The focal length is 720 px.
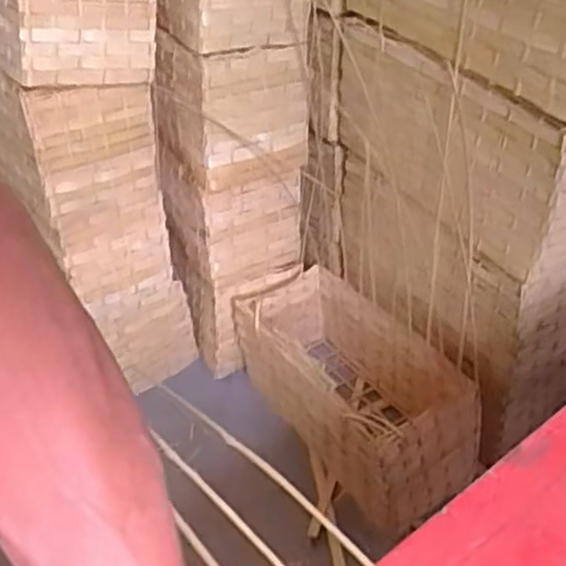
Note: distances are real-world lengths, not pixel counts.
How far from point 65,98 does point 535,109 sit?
1.934ft

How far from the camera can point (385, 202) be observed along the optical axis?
111.7 cm

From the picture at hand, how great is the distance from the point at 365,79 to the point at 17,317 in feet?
2.934

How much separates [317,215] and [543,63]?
612mm

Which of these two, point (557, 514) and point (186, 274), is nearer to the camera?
point (557, 514)

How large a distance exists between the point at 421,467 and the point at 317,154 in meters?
0.554

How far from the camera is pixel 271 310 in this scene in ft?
4.247

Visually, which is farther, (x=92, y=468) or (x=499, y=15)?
(x=499, y=15)

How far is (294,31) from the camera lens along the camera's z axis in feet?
3.379

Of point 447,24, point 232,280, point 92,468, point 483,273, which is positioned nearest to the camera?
point 92,468

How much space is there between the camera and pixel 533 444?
1.869 feet

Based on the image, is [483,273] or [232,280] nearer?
[483,273]

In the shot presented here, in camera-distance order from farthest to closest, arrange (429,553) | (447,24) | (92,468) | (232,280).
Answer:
1. (232,280)
2. (447,24)
3. (429,553)
4. (92,468)

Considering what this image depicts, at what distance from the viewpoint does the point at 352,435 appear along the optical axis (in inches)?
39.42

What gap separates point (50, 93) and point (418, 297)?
0.607 meters

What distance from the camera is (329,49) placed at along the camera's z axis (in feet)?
3.630

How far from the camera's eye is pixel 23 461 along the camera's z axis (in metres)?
0.252

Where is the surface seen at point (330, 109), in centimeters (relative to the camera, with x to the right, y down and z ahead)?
(7.6, -27.6, 115.4)

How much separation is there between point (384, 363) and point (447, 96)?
497 mm

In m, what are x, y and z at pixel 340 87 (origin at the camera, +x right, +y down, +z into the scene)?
(0.088, -0.299, 1.117)

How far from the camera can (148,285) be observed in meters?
1.204

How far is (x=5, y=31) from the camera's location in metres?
0.910

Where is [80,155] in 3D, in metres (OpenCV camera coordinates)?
(-0.283, -0.178, 1.010)
